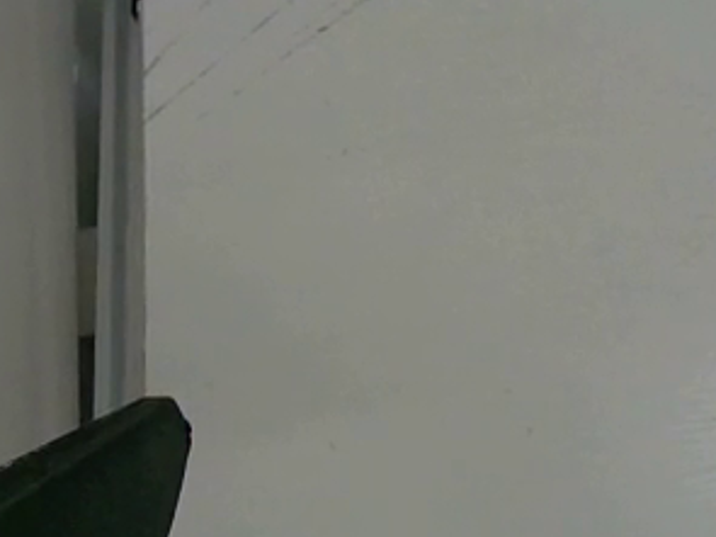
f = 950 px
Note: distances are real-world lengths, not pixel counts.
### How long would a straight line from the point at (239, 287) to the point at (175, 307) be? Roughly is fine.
4 cm.

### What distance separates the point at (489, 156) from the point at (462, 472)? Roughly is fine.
19 cm.

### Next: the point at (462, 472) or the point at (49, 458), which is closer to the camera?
The point at (49, 458).

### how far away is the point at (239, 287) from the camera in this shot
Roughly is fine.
56 cm.

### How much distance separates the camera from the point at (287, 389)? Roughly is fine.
53 cm.

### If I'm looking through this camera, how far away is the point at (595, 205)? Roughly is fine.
53 cm.

